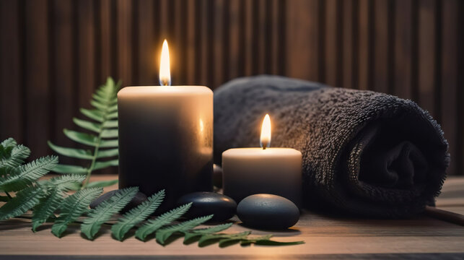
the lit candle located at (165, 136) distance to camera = 49.5 cm
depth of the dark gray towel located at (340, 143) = 48.7 cm
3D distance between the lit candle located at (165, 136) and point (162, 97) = 3.1 cm
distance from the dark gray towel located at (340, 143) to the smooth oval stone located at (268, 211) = 8.5 cm
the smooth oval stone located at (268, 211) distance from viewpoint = 44.7 cm
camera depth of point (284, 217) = 44.5 cm
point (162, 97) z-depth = 49.5 cm
